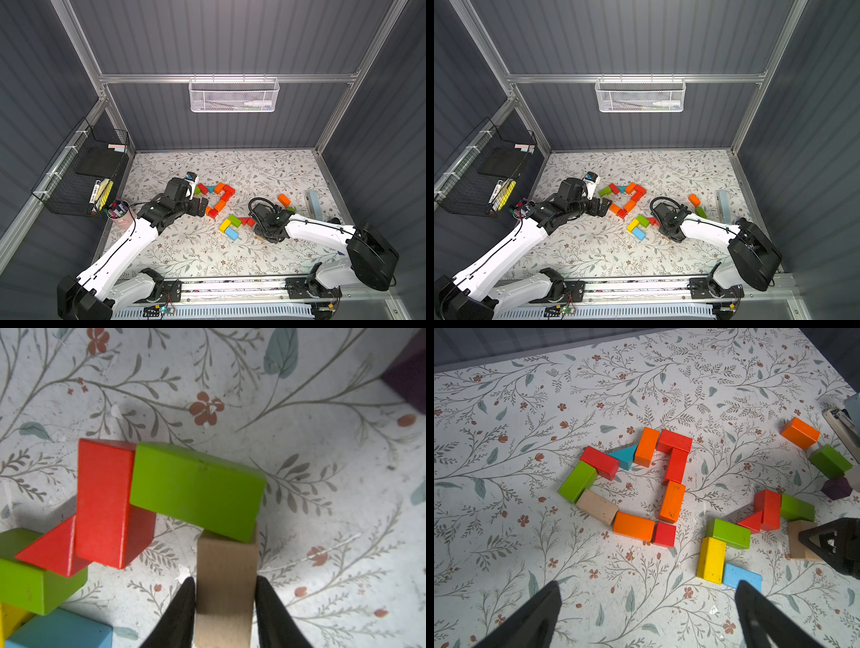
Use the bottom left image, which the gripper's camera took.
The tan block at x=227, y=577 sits 1.6 centimetres from the gripper's fingertips.
